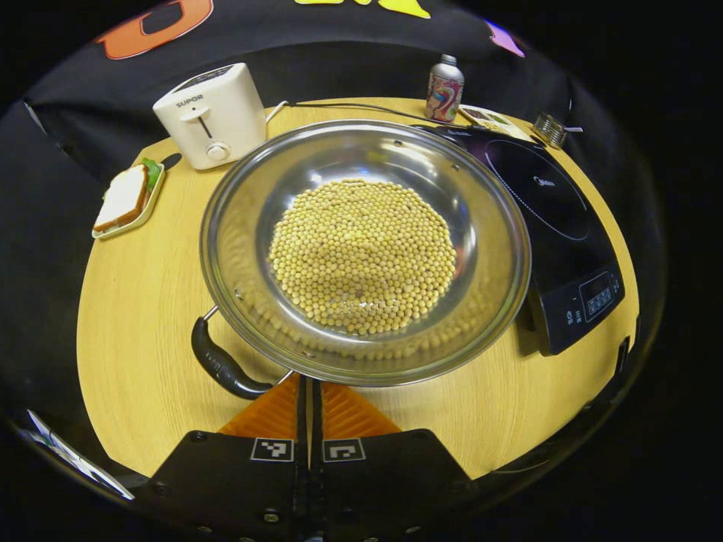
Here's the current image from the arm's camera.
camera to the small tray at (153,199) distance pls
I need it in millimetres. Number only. 245
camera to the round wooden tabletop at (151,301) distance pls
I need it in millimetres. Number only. 198
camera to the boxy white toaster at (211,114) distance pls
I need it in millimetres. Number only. 192
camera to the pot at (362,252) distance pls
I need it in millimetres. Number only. 223
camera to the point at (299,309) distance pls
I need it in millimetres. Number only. 195
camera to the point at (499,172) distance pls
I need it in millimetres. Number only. 237
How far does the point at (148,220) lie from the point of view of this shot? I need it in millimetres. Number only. 245
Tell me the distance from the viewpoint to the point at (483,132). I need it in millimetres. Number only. 280
